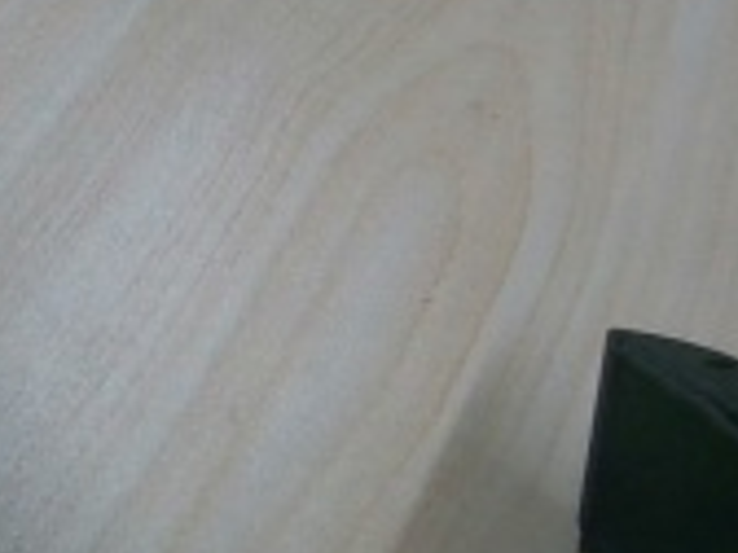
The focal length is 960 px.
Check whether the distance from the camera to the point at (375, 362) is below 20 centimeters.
Yes

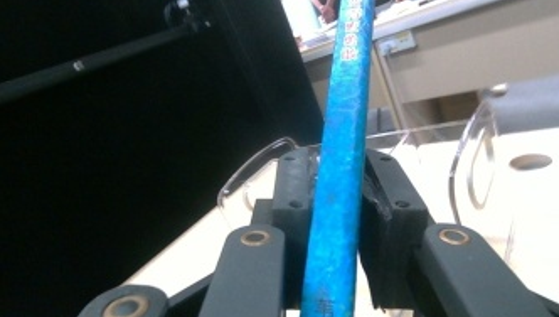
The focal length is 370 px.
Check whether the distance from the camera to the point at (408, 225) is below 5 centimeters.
No

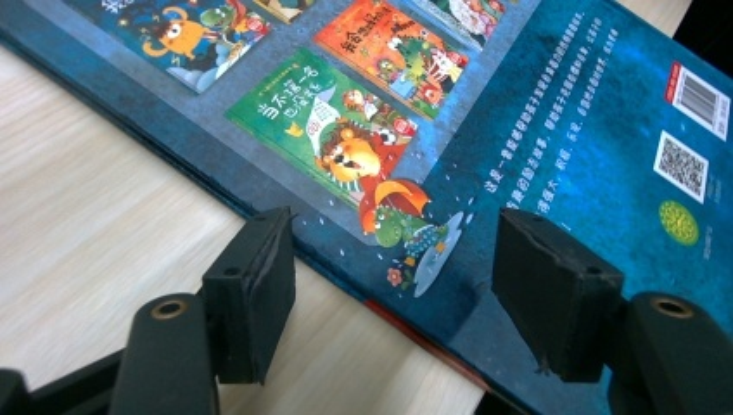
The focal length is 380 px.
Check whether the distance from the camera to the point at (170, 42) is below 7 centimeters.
No

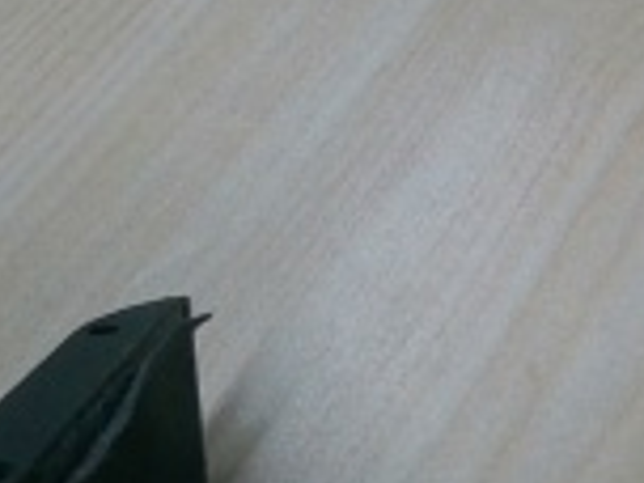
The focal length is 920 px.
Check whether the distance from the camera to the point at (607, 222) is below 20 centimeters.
Yes

